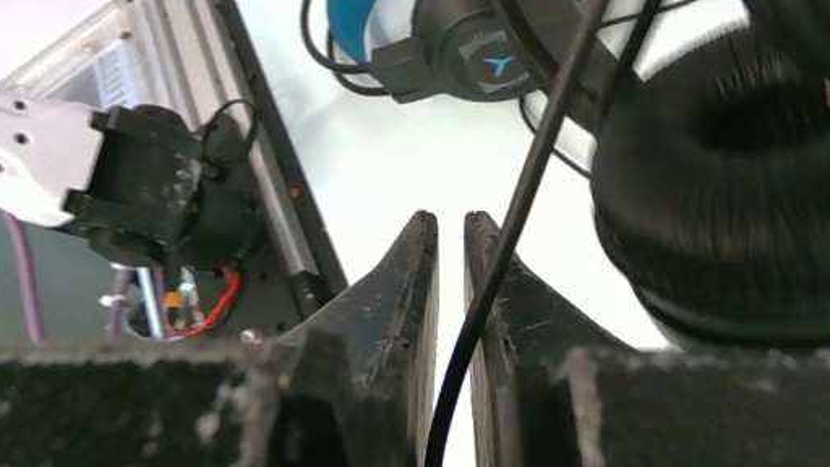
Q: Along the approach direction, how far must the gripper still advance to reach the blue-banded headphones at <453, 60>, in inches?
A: 8.8 inches
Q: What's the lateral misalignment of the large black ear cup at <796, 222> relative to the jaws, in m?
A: right 0.050 meters
